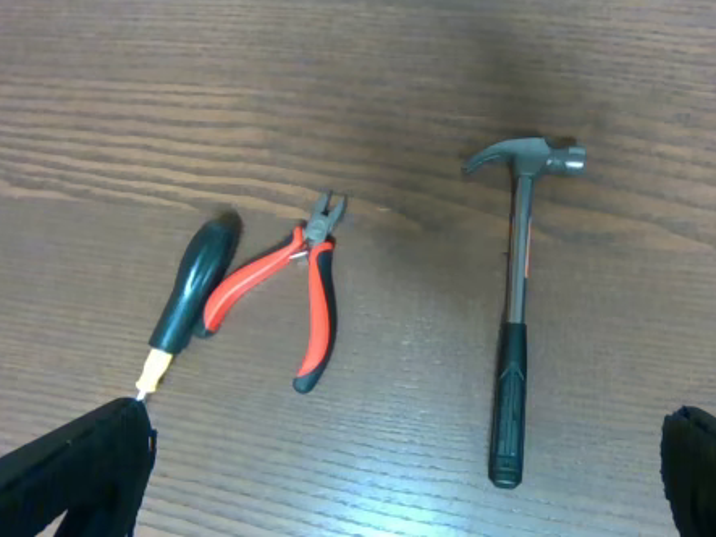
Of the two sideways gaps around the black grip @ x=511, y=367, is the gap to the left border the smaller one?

No

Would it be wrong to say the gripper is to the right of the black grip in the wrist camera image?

Yes

